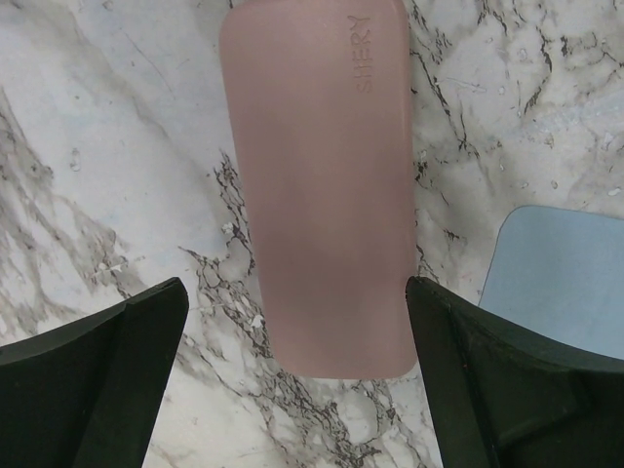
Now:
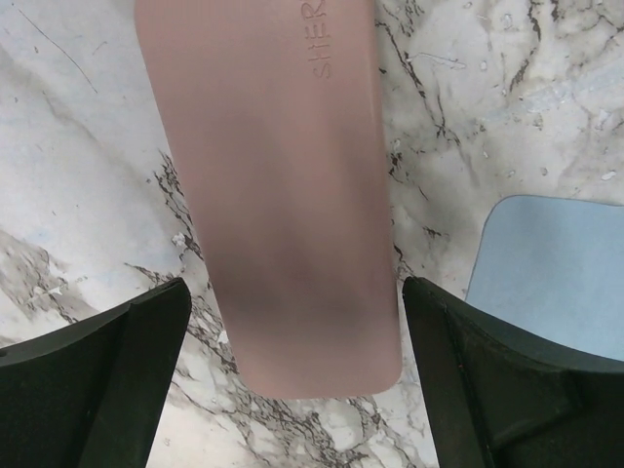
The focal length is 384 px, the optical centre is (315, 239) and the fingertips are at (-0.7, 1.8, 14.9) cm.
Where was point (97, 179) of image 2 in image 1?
[165, 172]
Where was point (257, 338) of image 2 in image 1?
[290, 316]
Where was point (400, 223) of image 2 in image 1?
[423, 225]
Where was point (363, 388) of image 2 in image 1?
[380, 371]
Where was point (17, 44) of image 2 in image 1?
[118, 59]
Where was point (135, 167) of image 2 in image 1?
[198, 162]
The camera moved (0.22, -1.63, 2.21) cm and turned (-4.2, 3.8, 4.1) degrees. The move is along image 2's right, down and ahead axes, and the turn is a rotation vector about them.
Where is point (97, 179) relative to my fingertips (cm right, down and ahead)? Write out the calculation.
Match in image 1: (165, 172)
Lens distortion: small
Without the rotation = (165, 172) rotated by (4.2, -3.8, -4.1) degrees = (127, 153)
Disparity in x = 127 - 97 = 30 px
Pixels from centre = 127 - 315 = -188 px
Depth = (focal length * move right - pixels from centre * move ahead) / disparity = (384 * 0.22 - (-188) * 2.21) / 30 = (84.48 - (-415.48)) / 30 = 499.96 / 30 = 16.7 cm
Right of the camera = (x - centre x) * depth / focal length = (97 - 315) * 16.7 / 384 = -9.5 cm
Down from the camera = (y - centre y) * depth / focal length = (179 - 239) * 16.7 / 384 = -2.6 cm
Offset = (right, down, depth) - fingertips = (-9.5, -2.6, 16.7) - (-0.7, 1.8, 14.9) = (-8.8, -4.4, 1.8) cm
Between the fingers? no
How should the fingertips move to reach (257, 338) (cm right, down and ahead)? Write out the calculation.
Match in image 1: (290, 316)
Lens distortion: small
Without the rotation = (290, 316) rotated by (4.2, -3.8, -4.1) degrees = (269, 290)
Disparity in y = 290 - 338 = -48 px
Pixels from centre = 290 - 239 = 51 px
Depth = (focal length * move down - pixels from centre * move ahead) / disparity = (384 * (-1.63) - 51 * 2.21) / (-48) = (-625.92 - 112.71) / (-48) = -738.63 / (-48) = 15.4 cm
Right of the camera = (x - centre x) * depth / focal length = (257 - 315) * 15.4 / 384 = -2.3 cm
Down from the camera = (y - centre y) * depth / focal length = (338 - 239) * 15.4 / 384 = 4.0 cm
Offset = (right, down, depth) - fingertips = (-2.3, 4.0, 15.4) - (-0.7, 1.8, 14.9) = (-1.6, 2.2, 0.5) cm
Between the fingers? maybe
